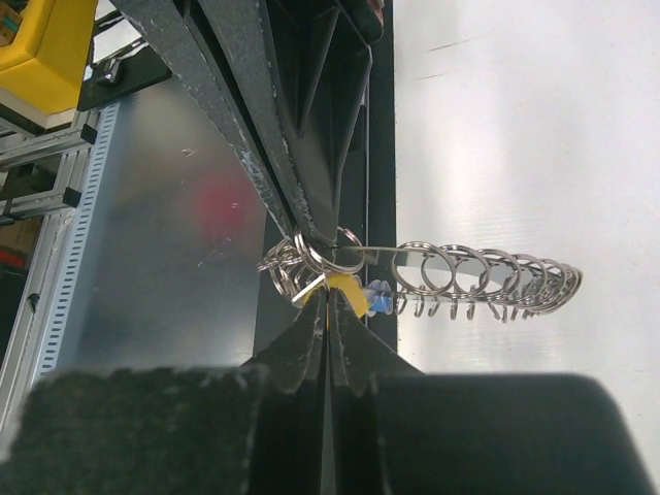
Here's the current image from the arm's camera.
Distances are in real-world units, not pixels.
Prompt: How far is pixel <600, 252> from pixel <112, 17>? No need to be exact.
Response: 891 millimeters

Prompt: I need the actual distance from pixel <456, 325> to pixel <561, 124>, not the on-screen one. No need to be exact.
Response: 232 millimeters

Prompt: How much farther from the viewer is pixel <213, 160> than pixel <600, 252>? No need to be exact.
Response: 221 millimeters

Prompt: Order pixel <646, 203> and pixel <286, 28> by distance to the camera: which is closest?
Response: pixel <286, 28>

